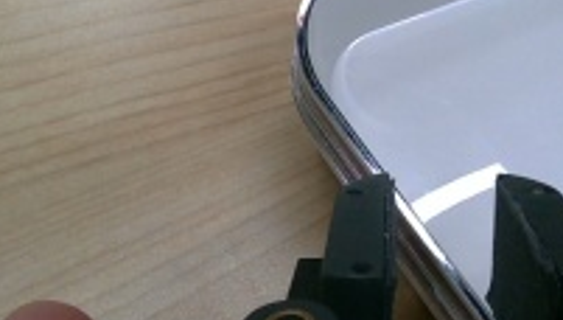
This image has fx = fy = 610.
<question>in the picture how much farther away the spot at pixel x=539, y=110 is than the spot at pixel x=348, y=197</question>
<answer>About 6.5 cm.</answer>
<question>I need to know: is the spot at pixel x=138, y=147 nearer the camera than the spot at pixel x=261, y=9 is? True or false?</question>
<answer>True.</answer>
<question>depth of the spot at pixel x=197, y=209</question>
<answer>About 13.7 cm.</answer>
<question>Tell me the distance between the camera and the spot at pixel x=32, y=110.</question>
<answer>About 14.9 cm.</answer>
<question>What's the depth to the spot at pixel x=466, y=96?</question>
<answer>About 15.0 cm.</answer>
